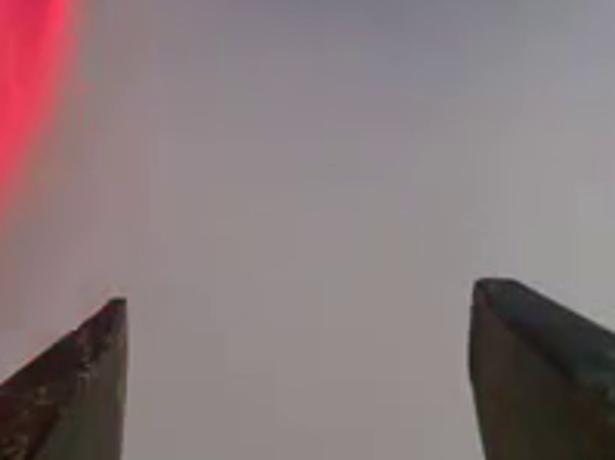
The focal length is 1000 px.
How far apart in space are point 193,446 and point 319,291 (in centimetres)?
3.4

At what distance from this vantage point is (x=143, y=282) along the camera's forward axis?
164 millimetres

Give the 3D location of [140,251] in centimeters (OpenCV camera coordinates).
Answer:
(-2.8, 0.4, 16.5)

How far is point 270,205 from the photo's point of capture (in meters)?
0.173

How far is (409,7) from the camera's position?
188mm

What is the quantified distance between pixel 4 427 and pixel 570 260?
13.7cm

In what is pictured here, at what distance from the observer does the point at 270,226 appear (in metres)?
0.173

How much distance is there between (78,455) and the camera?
81 millimetres

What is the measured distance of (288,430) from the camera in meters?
0.168

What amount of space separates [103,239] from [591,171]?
0.303 ft

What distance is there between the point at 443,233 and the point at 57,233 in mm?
68

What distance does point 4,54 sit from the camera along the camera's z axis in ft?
0.479

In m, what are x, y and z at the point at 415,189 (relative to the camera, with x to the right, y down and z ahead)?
(0.019, -0.007, 0.182)

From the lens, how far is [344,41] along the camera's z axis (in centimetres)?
18.3

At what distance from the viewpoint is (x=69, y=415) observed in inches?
3.02

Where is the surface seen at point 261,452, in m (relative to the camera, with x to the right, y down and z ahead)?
(-0.008, 0.036, 0.166)

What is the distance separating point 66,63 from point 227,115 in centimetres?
2.9
